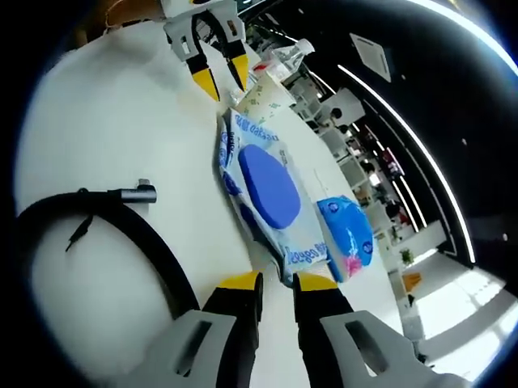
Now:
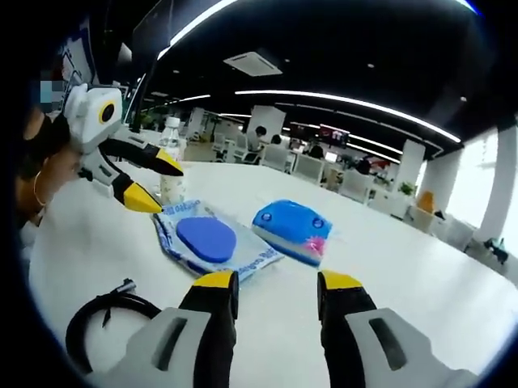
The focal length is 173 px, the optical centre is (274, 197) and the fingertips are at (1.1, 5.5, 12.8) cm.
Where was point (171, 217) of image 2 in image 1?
[243, 134]
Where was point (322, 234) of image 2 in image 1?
[364, 259]
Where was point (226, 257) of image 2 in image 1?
[283, 225]
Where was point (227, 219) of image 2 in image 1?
[297, 180]
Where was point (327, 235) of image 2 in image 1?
[367, 264]
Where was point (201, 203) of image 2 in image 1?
[279, 142]
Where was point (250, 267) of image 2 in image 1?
[304, 257]
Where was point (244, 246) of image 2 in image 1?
[301, 224]
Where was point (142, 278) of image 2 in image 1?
[172, 191]
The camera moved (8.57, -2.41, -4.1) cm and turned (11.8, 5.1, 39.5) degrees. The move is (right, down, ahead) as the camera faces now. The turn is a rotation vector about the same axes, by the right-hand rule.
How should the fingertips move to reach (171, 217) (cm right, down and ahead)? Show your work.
In image 1: (243, 134)
Lens distortion: too large to triangulate
Estimated depth ≈ 24.8 cm
Right of the camera ≈ -17.0 cm
Down from the camera ≈ 3.4 cm
From the fingertips = (right, down, depth) − fingertips = (-17.0, 3.4, 24.8) − (1.1, 5.5, 12.8) = (-18.1, -2.1, 12.0) cm
If I closed now, would that point be between the fingertips? no
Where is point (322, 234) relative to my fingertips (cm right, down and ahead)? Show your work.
In image 1: (364, 259)
Lens distortion: too large to triangulate
Estimated depth ≈ 27.4 cm
Right of the camera ≈ 8.0 cm
Down from the camera ≈ 6.1 cm
From the fingertips = (right, down, depth) − fingertips = (8.0, 6.1, 27.4) − (1.1, 5.5, 12.8) = (6.9, 0.6, 14.6) cm
If I closed now, would that point be between the fingertips? no
